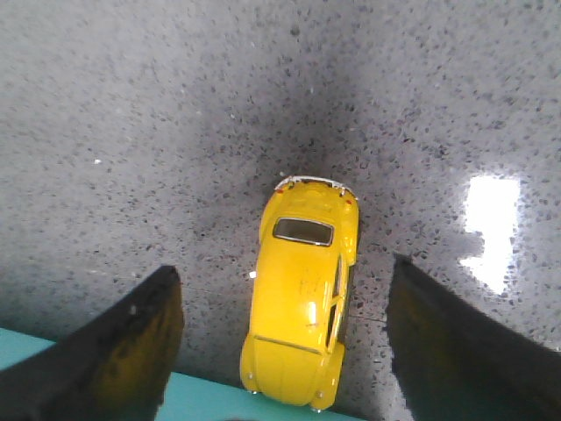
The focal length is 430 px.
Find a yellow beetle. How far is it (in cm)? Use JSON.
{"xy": [293, 353], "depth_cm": 17.2}
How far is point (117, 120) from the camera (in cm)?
23.8
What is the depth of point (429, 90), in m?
0.199
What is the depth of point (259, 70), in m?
0.218
